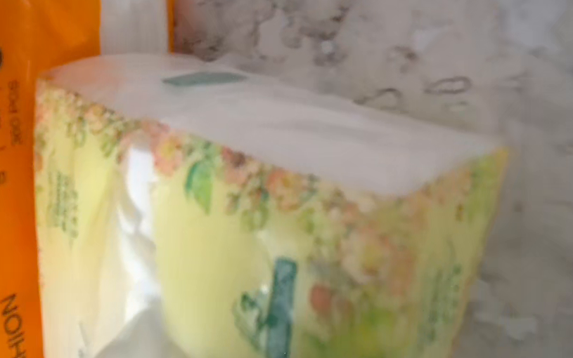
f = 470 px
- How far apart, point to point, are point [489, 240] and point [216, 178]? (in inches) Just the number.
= 2.5
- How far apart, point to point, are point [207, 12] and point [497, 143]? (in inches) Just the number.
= 3.3
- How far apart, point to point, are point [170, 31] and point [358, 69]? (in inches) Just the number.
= 2.2
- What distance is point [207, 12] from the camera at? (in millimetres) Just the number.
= 131
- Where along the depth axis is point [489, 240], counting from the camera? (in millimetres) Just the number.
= 100
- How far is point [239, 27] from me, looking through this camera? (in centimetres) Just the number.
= 12.6
